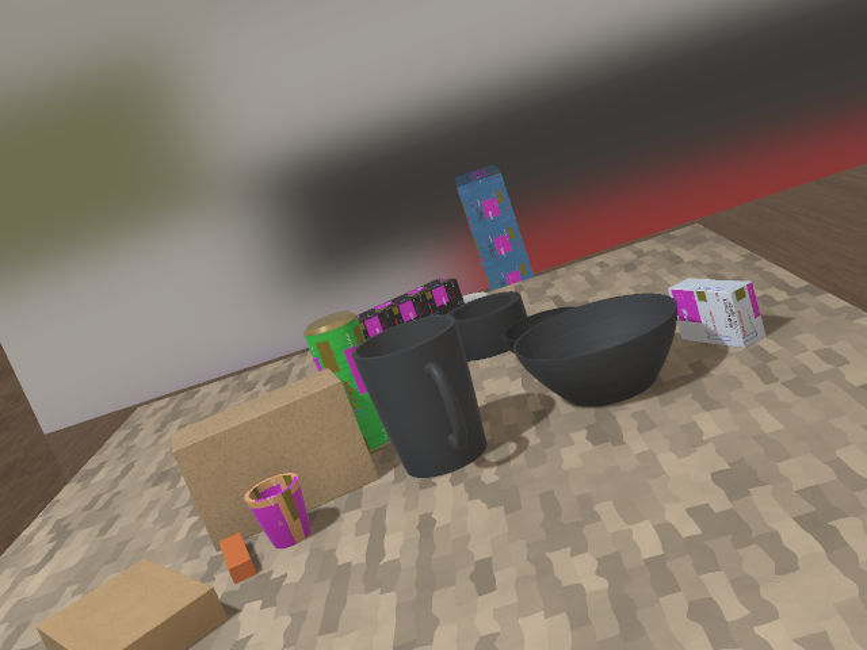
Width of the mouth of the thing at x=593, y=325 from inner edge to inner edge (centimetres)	14.7
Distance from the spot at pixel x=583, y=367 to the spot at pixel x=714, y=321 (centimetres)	16.0
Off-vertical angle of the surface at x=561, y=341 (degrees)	27
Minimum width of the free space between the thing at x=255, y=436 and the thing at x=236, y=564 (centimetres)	1.4
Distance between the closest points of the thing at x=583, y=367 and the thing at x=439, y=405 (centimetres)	4.7
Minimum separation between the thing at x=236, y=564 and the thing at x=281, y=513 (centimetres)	1.8
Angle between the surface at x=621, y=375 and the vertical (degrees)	31
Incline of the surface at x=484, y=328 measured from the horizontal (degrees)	90
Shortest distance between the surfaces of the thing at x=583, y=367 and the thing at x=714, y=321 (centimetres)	2.9
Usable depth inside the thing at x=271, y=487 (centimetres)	4.6
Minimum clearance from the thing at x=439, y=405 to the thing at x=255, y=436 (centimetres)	1.7
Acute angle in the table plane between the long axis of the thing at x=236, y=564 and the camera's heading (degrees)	16
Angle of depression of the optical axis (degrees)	14
